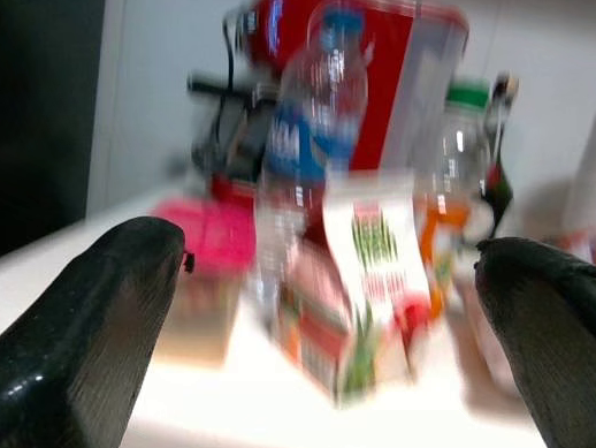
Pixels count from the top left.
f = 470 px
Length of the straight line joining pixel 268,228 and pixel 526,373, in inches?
~10.2 inches
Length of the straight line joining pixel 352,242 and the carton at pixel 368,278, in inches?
~0.8 inches
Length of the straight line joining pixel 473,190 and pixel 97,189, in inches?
~24.0 inches
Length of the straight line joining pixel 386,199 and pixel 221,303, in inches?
~4.3 inches
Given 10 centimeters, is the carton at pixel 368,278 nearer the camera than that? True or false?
False
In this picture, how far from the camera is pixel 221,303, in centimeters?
About 25.1 centimeters.
